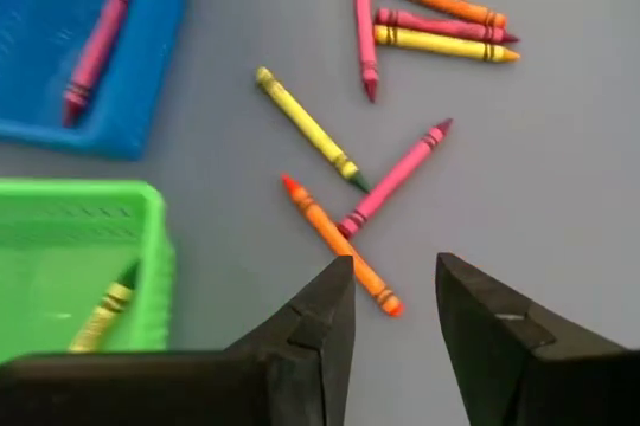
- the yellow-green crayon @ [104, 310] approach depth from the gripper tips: 0.049 metres
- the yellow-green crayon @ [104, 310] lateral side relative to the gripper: Left
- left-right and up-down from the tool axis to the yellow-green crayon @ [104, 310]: Left 0.122 metres, then down 0.046 metres
